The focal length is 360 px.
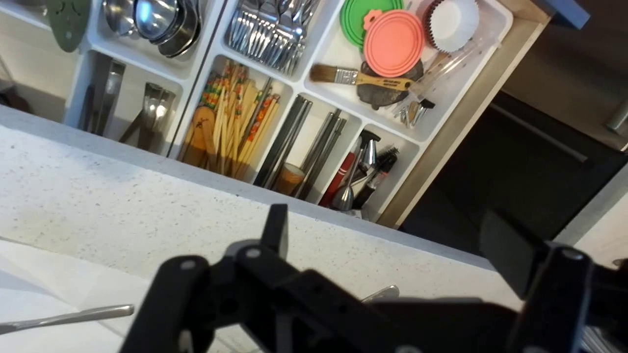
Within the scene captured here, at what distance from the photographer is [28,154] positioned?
349 millimetres

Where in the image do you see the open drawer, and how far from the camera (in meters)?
(459, 122), 0.552 meters

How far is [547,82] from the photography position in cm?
79.7

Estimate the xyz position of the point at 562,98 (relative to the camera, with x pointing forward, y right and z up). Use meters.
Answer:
(0.761, 0.519, 0.167)

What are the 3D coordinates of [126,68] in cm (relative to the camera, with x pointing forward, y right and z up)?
(46.7, -24.6, 14.2)

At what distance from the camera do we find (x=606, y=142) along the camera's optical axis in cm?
66.7

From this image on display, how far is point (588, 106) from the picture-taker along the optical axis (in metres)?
0.711

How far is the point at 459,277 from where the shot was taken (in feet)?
1.985

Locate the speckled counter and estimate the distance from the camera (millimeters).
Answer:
(206, 220), 435 millimeters

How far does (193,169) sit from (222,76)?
147 mm

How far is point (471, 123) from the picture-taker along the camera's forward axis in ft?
1.765

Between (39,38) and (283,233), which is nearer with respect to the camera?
(283,233)

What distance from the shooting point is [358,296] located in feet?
1.885

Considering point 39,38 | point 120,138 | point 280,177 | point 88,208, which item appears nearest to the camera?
point 88,208

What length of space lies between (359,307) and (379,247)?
45.7 centimetres

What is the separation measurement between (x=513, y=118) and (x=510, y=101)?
0.162 ft

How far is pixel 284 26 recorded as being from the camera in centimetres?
46.9

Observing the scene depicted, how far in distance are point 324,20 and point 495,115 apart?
60.4cm
